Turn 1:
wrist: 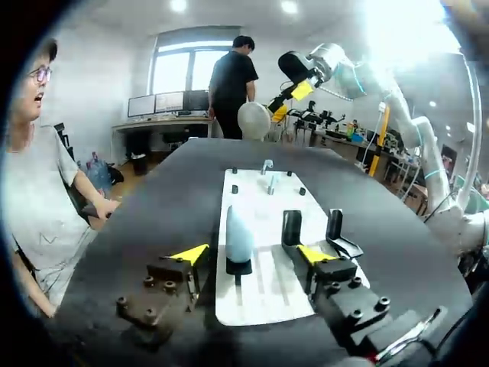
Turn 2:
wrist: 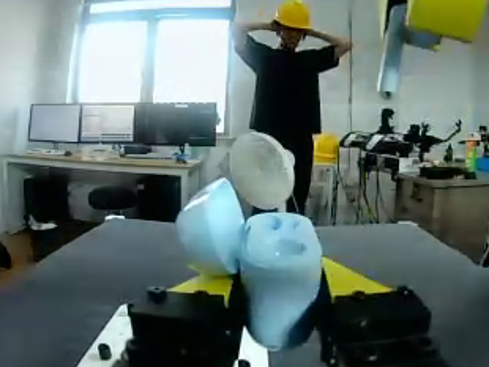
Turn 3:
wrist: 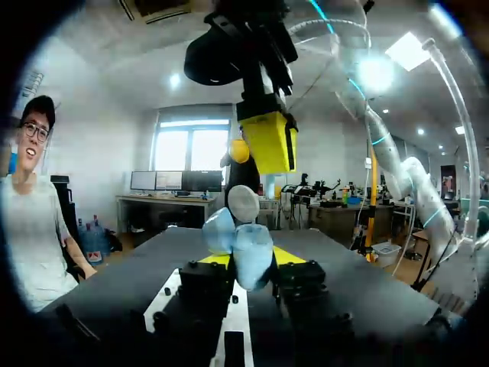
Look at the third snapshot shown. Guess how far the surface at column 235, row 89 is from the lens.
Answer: Looks like 234.2 centimetres.
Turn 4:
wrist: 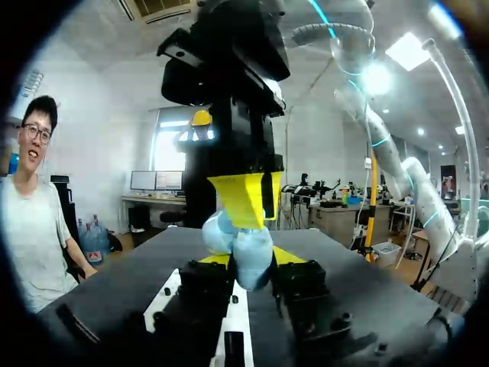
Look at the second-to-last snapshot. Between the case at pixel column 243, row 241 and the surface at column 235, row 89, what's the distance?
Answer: Looks like 280.9 centimetres.
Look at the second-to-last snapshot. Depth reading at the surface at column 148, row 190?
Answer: Around 231.5 centimetres.
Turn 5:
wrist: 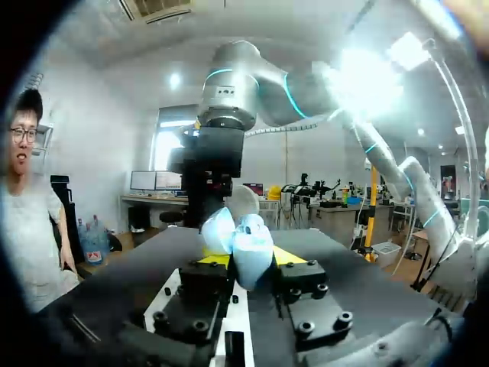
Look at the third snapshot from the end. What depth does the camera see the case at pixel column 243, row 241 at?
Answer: The depth is 9.6 centimetres.
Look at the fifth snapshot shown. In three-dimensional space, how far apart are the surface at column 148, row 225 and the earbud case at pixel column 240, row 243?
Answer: The distance is about 308.7 centimetres.
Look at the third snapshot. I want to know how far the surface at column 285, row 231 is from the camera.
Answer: The camera is 67.6 centimetres from the surface at column 285, row 231.
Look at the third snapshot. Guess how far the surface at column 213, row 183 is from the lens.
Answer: 246.9 centimetres.
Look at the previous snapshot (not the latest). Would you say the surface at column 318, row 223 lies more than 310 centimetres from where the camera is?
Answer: No.
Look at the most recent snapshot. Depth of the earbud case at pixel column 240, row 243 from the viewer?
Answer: Roughly 9.5 centimetres from the viewpoint.
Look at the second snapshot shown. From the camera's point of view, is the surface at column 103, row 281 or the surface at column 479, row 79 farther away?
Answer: The surface at column 479, row 79 is the more distant one.
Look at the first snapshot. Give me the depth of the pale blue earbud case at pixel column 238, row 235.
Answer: I'd estimate 11.8 centimetres.
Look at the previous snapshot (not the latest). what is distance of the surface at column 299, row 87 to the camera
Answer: 221.0 centimetres.
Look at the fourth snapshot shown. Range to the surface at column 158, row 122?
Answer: Depth: 270.0 centimetres.
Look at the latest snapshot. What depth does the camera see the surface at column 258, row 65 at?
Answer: Looks like 22.8 centimetres.
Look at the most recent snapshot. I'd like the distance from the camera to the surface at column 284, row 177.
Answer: That's 279.1 centimetres.
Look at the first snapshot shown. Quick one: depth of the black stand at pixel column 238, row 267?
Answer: It's about 11.7 centimetres away.
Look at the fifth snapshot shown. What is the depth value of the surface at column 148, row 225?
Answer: Maybe 244.9 centimetres.
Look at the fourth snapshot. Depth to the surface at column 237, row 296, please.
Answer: Its depth is about 23.2 centimetres.
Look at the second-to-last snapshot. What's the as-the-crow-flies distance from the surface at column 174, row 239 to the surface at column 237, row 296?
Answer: Looks like 38.9 centimetres.
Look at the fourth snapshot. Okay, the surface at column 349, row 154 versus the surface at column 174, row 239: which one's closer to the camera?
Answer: It's the surface at column 174, row 239.
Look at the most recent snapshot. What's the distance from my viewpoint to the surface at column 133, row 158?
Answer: Maybe 236.3 centimetres.
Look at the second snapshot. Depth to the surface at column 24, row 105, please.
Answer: About 241.9 centimetres.
